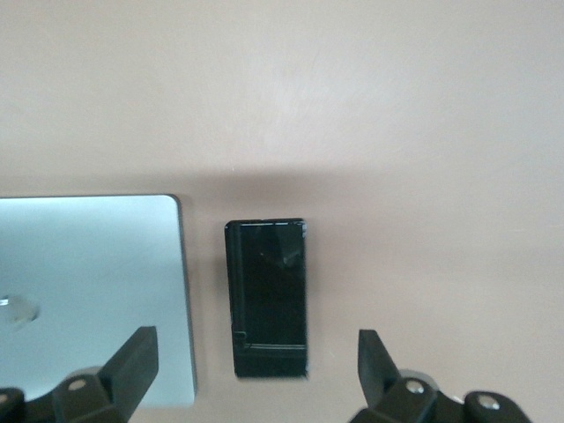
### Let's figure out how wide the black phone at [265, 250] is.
Close to 6.7 cm.

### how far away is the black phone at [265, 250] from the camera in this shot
Estimated at 29.5 cm.

